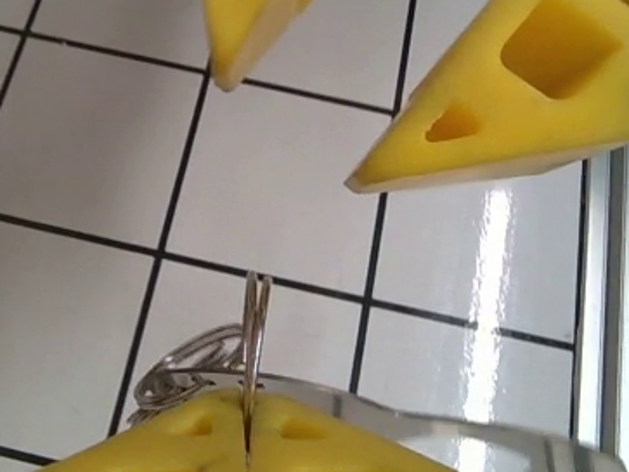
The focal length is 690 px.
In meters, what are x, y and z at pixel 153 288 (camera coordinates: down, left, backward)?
(0.025, 0.075, -0.316)

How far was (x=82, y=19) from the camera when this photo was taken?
34.7cm

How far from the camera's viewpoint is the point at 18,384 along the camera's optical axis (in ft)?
0.969

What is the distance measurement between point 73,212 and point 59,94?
0.211 feet

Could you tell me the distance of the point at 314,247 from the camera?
0.334 meters

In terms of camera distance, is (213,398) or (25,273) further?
(25,273)

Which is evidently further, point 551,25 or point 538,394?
point 538,394

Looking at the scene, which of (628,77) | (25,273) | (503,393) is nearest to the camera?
(628,77)

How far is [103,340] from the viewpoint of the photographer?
306 millimetres

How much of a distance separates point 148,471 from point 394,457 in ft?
0.086

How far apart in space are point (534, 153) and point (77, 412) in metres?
0.260

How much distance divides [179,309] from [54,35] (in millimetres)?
160

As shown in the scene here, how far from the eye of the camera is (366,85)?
36.2 centimetres

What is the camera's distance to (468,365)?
33.1 cm

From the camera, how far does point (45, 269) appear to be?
12.21 inches

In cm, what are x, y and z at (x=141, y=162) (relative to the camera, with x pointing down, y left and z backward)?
(-3.6, 8.6, -33.2)

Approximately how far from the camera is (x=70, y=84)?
33.7cm

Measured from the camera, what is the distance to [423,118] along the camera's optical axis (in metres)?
0.090

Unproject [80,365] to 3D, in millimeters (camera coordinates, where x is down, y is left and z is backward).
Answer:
(58, 105, -302)

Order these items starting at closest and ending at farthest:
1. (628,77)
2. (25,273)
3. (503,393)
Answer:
(628,77) → (25,273) → (503,393)

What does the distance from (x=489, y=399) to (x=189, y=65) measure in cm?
21.8

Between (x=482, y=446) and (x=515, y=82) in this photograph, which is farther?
(x=482, y=446)

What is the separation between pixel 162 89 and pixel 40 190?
3.14 inches
